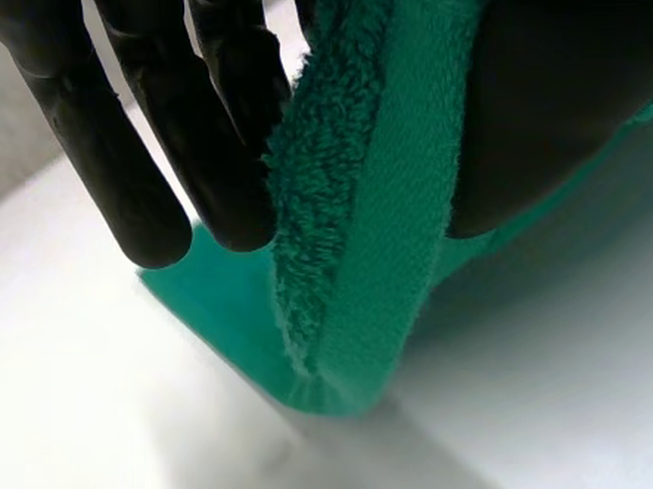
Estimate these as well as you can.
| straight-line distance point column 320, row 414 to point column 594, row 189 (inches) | 7 |
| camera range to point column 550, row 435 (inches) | 8 |
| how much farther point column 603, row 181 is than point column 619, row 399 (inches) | 3 |
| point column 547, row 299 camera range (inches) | 10 |
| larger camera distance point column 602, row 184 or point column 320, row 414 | point column 602, row 184 |
